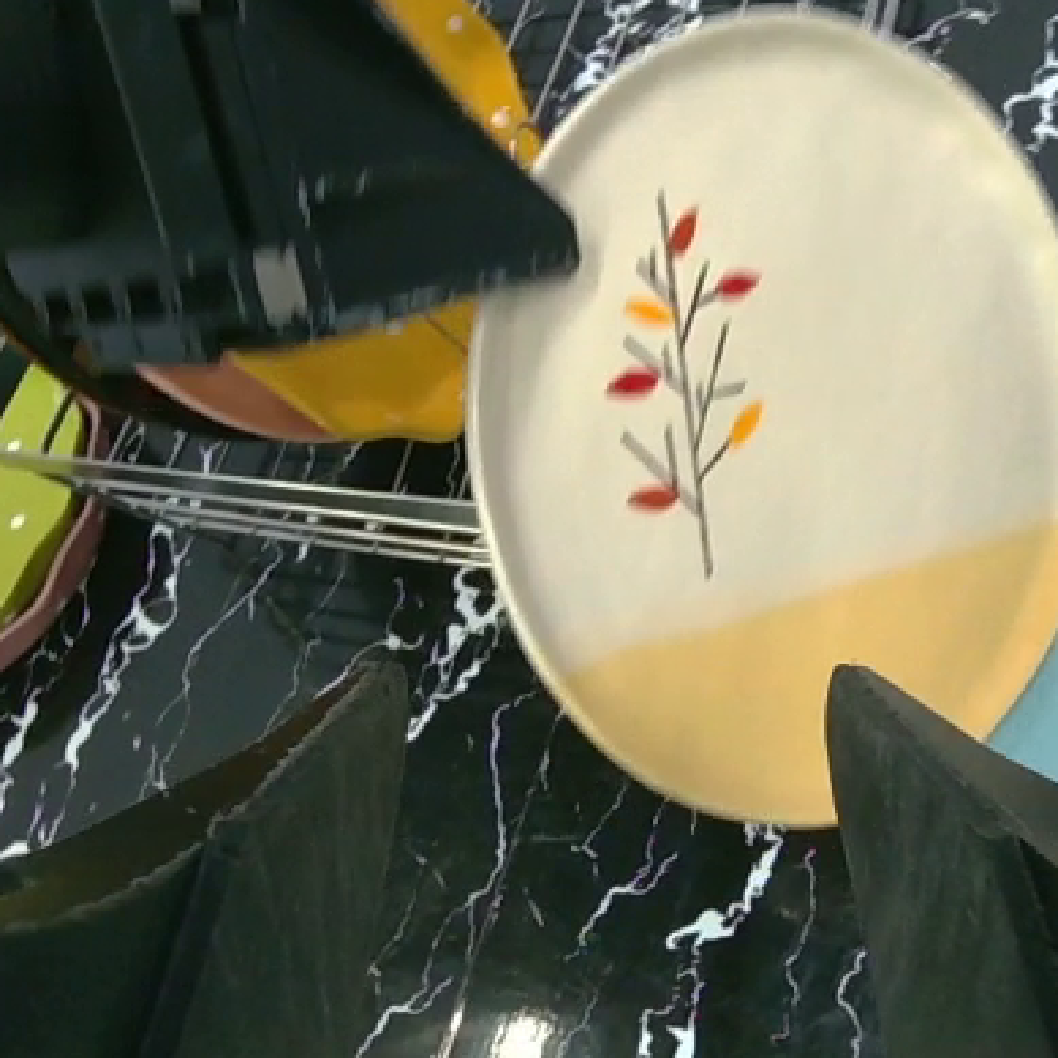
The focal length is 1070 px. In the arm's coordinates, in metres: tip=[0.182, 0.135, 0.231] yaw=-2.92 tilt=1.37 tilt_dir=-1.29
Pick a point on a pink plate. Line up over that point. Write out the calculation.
Pink plate: at (20, 637)
Going straight down, the gripper lands at: (832, 927)
Offset right in the picture ≈ -0.340 m
Offset up in the picture ≈ 0.135 m
Picture right, in the arm's axes = (cos(yaw), sin(yaw)) = (cos(-2.92), sin(-2.92)) = (-0.976, -0.220)
Picture up, in the arm's axes = (-sin(yaw), cos(yaw)) = (0.220, -0.976)
Move = offset right · picture right + offset up · picture up = -0.340 · (-0.976, -0.220) + 0.135 · (0.220, -0.976) = (0.362, -0.057) m
Target = tip + move = (0.182, 0.135) + (0.362, -0.057) = (0.544, 0.078) m
Length of the move = √(0.362² + (-0.057)²) = 0.366 m
Lined up before the move (within 0.02 m)? 0.366 ≥ 0.02, so no
